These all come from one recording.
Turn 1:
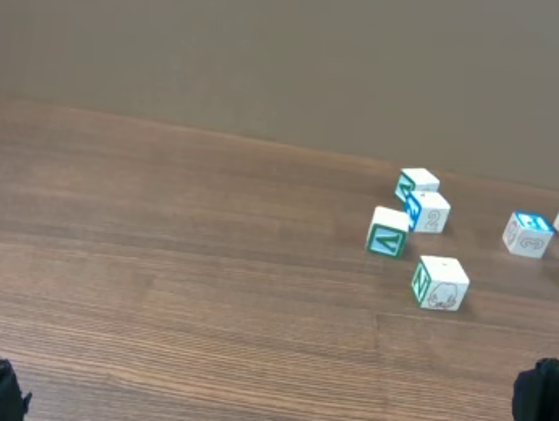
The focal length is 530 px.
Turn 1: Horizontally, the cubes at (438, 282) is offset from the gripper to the right.
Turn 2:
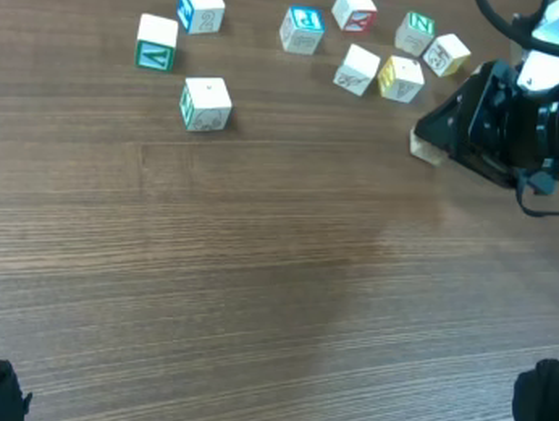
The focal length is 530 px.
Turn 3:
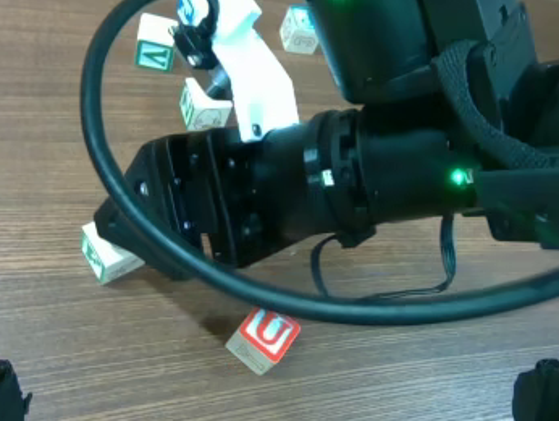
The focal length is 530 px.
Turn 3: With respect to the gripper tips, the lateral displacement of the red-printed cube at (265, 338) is 0.7 cm left.
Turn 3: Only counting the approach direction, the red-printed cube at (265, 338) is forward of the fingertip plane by 17.1 cm.
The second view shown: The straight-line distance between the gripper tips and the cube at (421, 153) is 41.0 cm.
